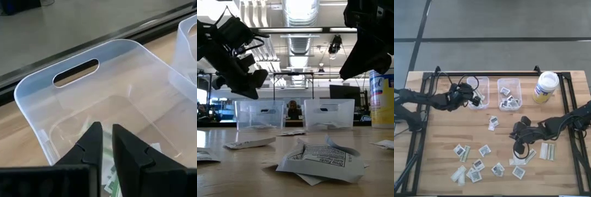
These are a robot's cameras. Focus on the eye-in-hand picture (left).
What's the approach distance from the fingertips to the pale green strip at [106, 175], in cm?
4 cm

